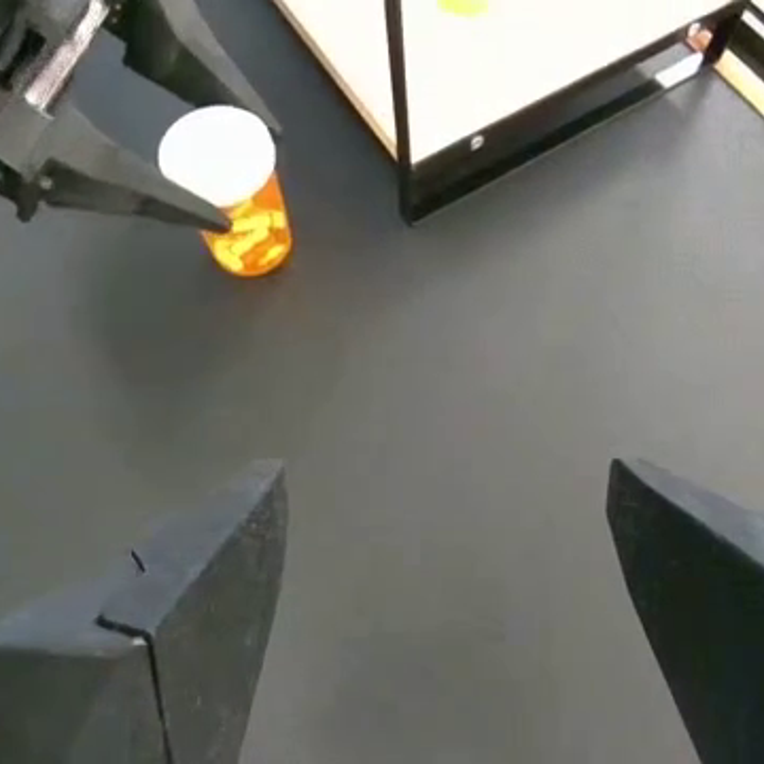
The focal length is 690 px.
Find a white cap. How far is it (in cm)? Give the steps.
Position in the image: (217, 149)
Edges: (174, 125), (266, 178)
Apparent span = sqrt((266 - 174)**2 + (178 - 125)**2) = 106 px
Physical span ~ 4.6 cm
Distance = focal length * physical span / apparent span = 690 * 4.6 / 106 = 29.9 cm
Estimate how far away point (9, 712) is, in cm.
4.1
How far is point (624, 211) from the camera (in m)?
0.35
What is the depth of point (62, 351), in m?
0.34
